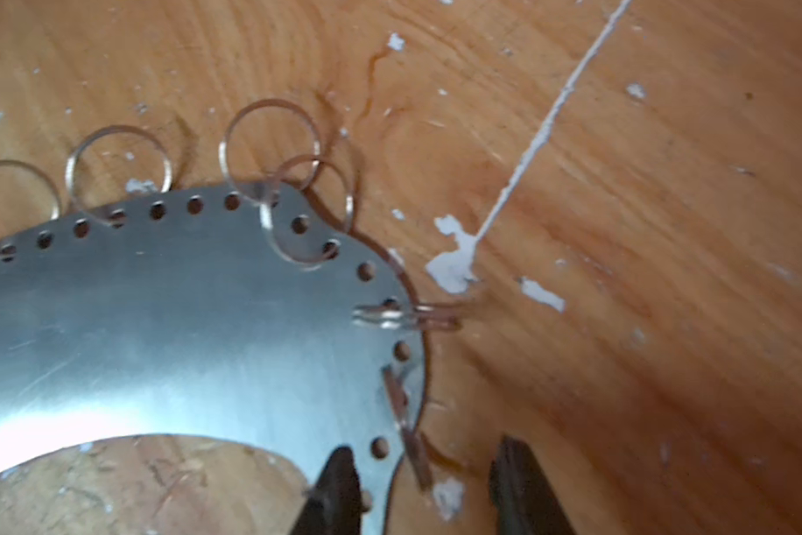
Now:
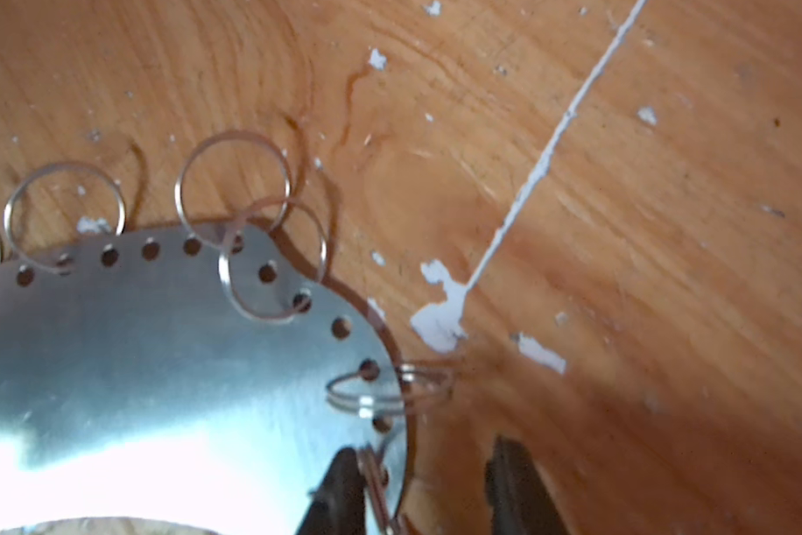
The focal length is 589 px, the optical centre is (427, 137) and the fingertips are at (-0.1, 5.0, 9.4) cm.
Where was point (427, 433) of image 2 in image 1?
[441, 363]
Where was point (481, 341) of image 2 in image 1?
[490, 284]
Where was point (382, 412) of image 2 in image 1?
[402, 343]
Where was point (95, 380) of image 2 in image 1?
[146, 318]
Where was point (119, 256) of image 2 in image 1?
[166, 210]
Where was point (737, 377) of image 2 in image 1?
[713, 313]
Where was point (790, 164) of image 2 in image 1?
[760, 132]
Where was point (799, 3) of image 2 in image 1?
out of view
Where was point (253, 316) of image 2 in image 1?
[290, 259]
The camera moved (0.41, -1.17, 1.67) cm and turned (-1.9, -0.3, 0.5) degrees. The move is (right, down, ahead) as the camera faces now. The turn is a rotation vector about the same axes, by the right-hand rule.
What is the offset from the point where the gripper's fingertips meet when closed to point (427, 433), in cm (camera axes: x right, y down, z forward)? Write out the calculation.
Match in image 1: (441, 363)
Lens distortion: small
Corrected for the turn = (441, 363) rotated by (1.9, 0.3, -0.5) degrees = (446, 341)
Parallax in y = 341 - 433 = -92 px
Pixels from centre = 341 - 137 = 204 px
Depth = (focal length * move down - pixels from centre * move ahead) / parallax = (589 * (-1.17) - 204 * 1.67) / (-92) = (-689.13 - 340.68) / (-92) = -1029.81 / (-92) = 11.2 cm
Right of the camera: about 0.0 cm
Down from the camera: about 5.3 cm
From the fingertips = (right, down, depth) - fingertips = (0.0, 5.3, 11.2) - (-0.1, 5.0, 9.4) = (0.1, 0.3, 1.8) cm
Between the fingers? maybe
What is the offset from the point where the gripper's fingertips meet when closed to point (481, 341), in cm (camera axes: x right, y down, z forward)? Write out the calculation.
Match in image 1: (490, 284)
Lens distortion: small
Corrected for the turn = (490, 284) rotated by (1.9, 0.3, -0.5) degrees = (494, 263)
Parallax in y = 263 - 341 = -78 px
Pixels from centre = 263 - 137 = 126 px
Depth = (focal length * move down - pixels from centre * move ahead) / parallax = (589 * (-1.17) - 126 * 1.67) / (-78) = (-689.13 - 210.42) / (-78) = -899.55 / (-78) = 11.5 cm
Right of the camera: about 1.1 cm
Down from the camera: about 3.7 cm
From the fingertips = (right, down, depth) - fingertips = (1.1, 3.7, 11.5) - (-0.1, 5.0, 9.4) = (1.2, -1.3, 2.1) cm
Between the fingers? no
